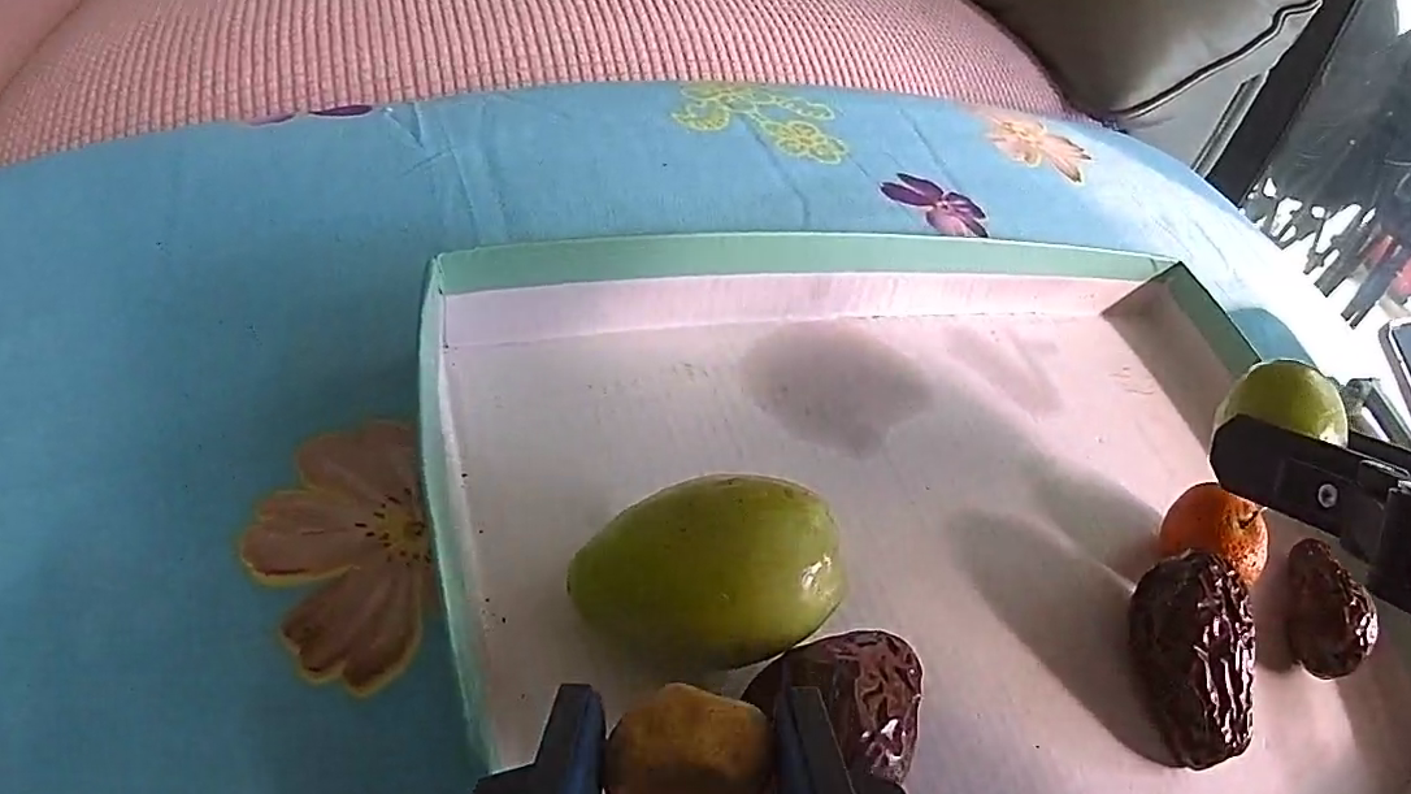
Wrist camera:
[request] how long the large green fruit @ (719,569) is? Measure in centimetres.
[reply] It measures roughly 5.3 centimetres.
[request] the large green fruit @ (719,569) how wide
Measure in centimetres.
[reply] It's about 3.6 centimetres across.
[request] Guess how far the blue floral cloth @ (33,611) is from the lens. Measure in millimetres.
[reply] About 142 millimetres.
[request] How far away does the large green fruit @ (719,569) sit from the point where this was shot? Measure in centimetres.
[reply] About 14.6 centimetres from the camera.
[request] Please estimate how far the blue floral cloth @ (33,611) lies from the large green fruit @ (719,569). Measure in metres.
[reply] I get 0.161 metres.
